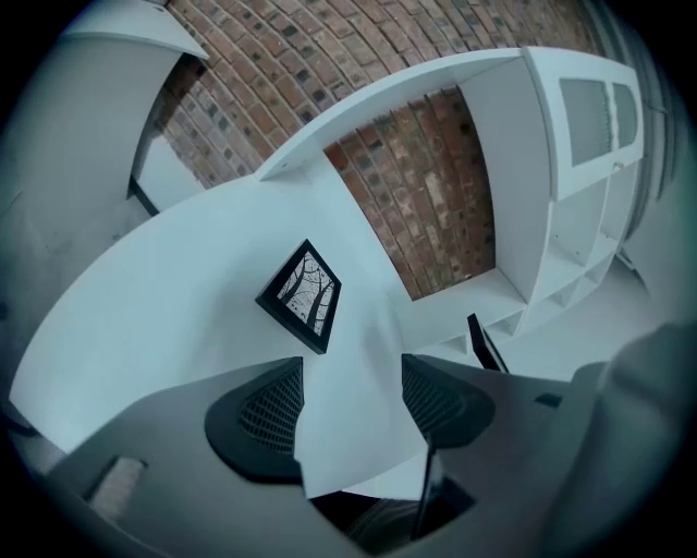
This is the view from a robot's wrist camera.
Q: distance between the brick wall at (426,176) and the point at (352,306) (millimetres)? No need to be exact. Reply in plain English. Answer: Close to 481mm.
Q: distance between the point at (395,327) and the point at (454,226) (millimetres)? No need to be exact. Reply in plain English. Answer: Close to 462mm.
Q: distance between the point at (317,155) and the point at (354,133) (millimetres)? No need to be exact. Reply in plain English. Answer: Close to 142mm.
